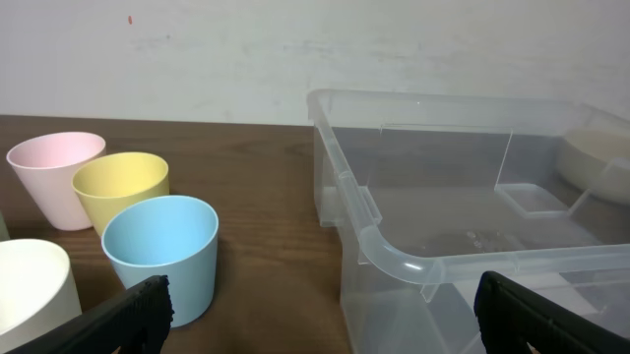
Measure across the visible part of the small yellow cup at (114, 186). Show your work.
Physical size ≈ 7.5 cm
Edges: (84, 206), (160, 158)
Size in the image = √((160 − 84)² + (206 − 158)²) = 90 px
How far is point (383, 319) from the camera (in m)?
0.20
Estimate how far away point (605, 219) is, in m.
0.38
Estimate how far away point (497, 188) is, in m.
0.47
